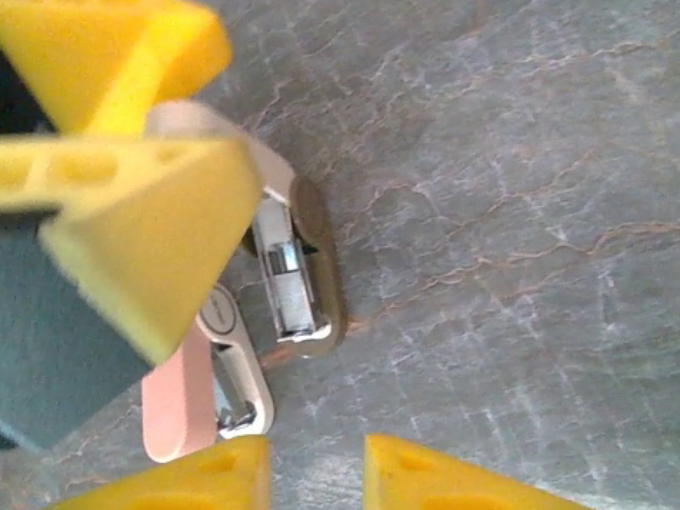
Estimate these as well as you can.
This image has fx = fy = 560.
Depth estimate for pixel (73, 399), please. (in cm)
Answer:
Approximately 9.8 cm
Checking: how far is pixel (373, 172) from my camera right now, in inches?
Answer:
Approximately 8.0 in
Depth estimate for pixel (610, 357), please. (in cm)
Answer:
Approximately 17.4 cm
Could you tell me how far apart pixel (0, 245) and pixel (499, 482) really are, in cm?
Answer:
Approximately 7.5 cm
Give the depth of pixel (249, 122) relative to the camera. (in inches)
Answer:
Approximately 8.9 in
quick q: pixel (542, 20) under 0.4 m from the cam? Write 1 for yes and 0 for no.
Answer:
1
